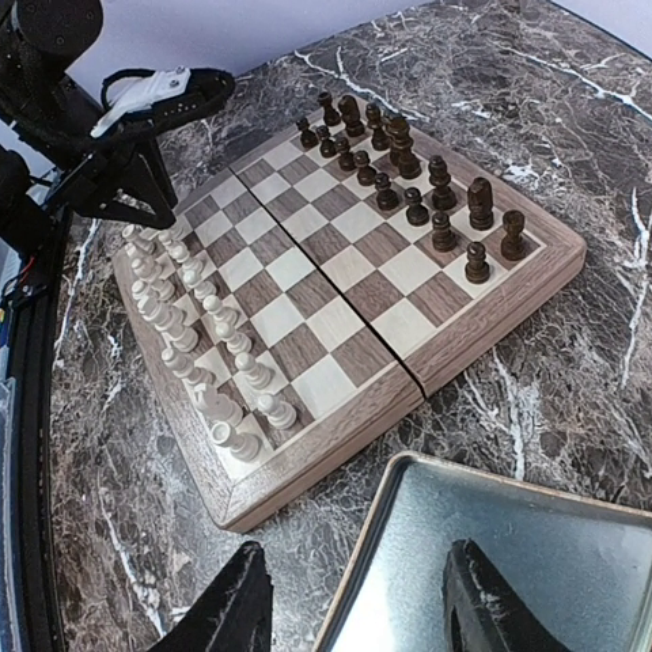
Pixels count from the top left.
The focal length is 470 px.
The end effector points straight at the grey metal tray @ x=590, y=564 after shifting 12.3 cm to the right and 11.4 cm down.
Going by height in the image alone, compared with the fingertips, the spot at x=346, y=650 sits lower.
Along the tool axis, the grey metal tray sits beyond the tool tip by 6.8 cm.
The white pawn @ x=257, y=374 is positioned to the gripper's left.
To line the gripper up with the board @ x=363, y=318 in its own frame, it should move 0.4 cm to the right and 3.3 cm down.
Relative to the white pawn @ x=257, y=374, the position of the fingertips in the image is lower.
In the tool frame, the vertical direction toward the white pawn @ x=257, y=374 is down.
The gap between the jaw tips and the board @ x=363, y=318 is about 20.5 cm.
